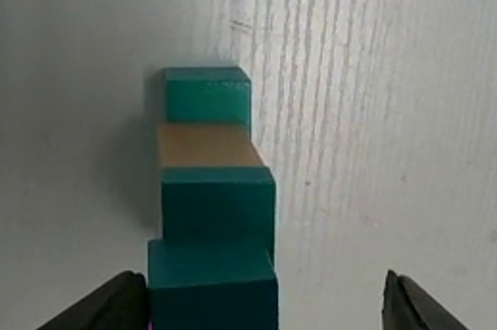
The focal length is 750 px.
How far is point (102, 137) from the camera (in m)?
0.24
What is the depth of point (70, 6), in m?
0.23
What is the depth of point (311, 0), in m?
0.24
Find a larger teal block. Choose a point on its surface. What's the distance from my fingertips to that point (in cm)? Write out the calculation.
Where the fingertips would meet: pixel (264, 291), depth ~ 14.9 cm
Larger teal block: pixel (208, 204), depth ~ 16.1 cm
Forward = object depth - fingertip depth = 16.1 - 14.9 = 1.2 cm
Right of the fingertips ~ -1.3 cm
Down from the fingertips ~ -1.7 cm
Total distance = sqrt(forward**2 + right**2 + down**2) = sqrt(1.2**2 + (-1.3)**2 + (-1.7)**2) = 2.5 cm
